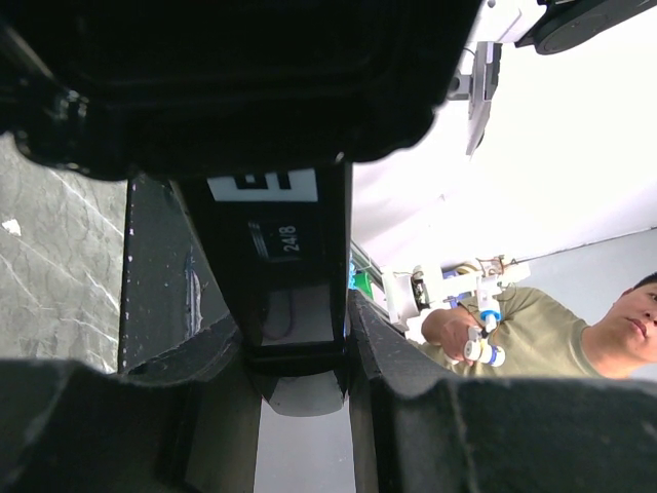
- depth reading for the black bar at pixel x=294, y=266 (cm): 8
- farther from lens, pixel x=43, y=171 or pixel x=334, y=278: pixel x=43, y=171
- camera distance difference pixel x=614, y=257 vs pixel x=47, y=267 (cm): 177
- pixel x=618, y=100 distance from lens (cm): 103
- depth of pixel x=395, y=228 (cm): 162
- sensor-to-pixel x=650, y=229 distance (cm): 198
